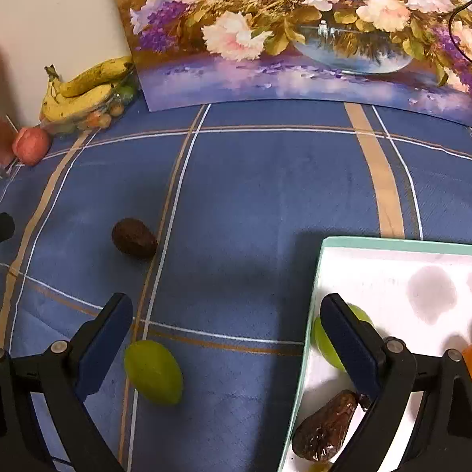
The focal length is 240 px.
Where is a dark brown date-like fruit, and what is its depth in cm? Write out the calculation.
Pixel: (131, 237)
Edges: (130, 255), (139, 221)
Size in the image = sqrt((139 - 130)^2 + (255 - 221)^2) = 35 px
True size: about 3.1 cm
Depth = focal length * true size / size in the image = 240 * 3.1 / 35 = 21.3 cm
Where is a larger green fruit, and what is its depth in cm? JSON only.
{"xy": [151, 368], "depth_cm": 13.5}
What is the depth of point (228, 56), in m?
0.259
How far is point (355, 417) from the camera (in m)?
0.115
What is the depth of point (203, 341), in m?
0.169
